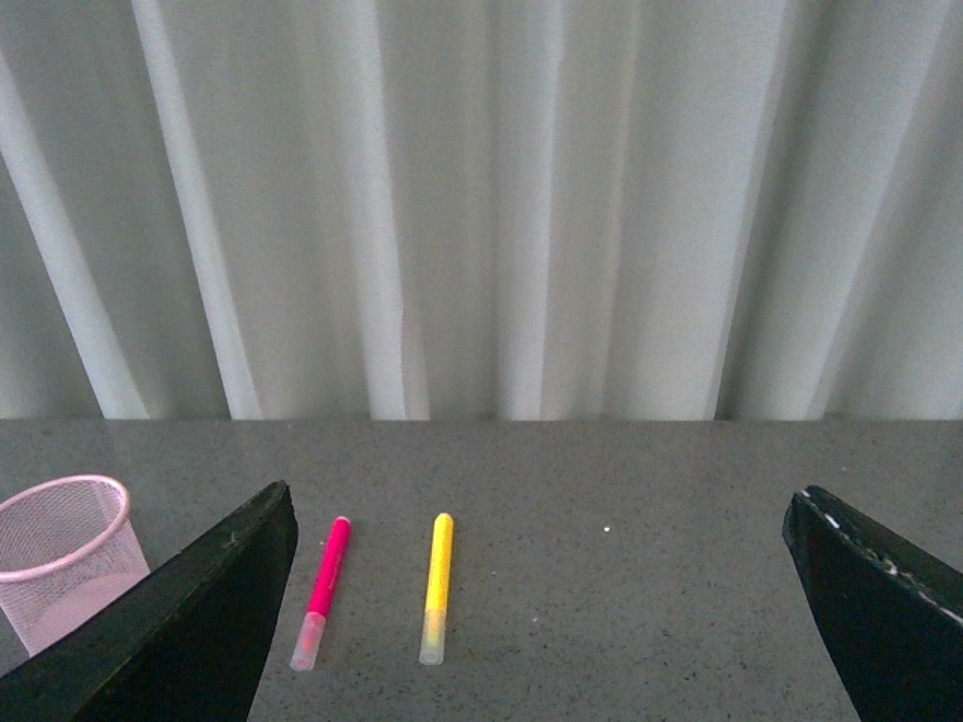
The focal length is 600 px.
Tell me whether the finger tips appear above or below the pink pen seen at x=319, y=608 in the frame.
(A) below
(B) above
(B)
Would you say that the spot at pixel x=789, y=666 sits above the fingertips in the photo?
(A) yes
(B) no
(B)
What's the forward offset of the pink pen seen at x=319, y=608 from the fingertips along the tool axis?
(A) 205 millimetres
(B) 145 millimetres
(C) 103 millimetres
(A)
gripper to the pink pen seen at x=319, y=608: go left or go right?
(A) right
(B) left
(B)
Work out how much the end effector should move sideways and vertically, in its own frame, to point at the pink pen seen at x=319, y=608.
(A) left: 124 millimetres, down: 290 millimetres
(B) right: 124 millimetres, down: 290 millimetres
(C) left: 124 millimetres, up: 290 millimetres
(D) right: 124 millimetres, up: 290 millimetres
(A)
